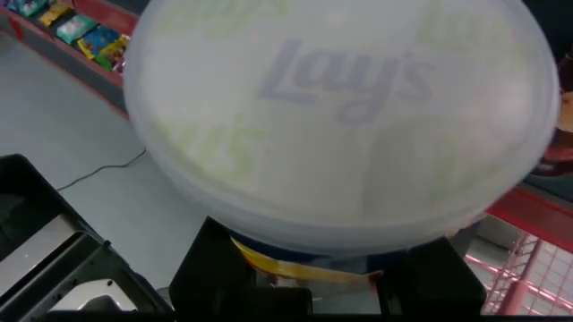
Compute the depth of the point at (97, 101) in camera coordinates. Measure in m.
Answer: 1.7 m
Estimate the camera's range to the point at (140, 181). Measure in m.
Answer: 1.5 m
Is the camera closer to the point at (540, 182) than to the point at (73, 23)? (Y/N)
Answer: Y
Measure the straight-line distance from the point at (23, 91) to the point at (160, 206). Measure in m.
Answer: 1.4 m
What is the depth value of the point at (23, 91)? Measure in m.
Answer: 1.9 m
Order the point at (160, 206) and the point at (29, 116) by distance to the camera: which is closest?
Answer: the point at (160, 206)
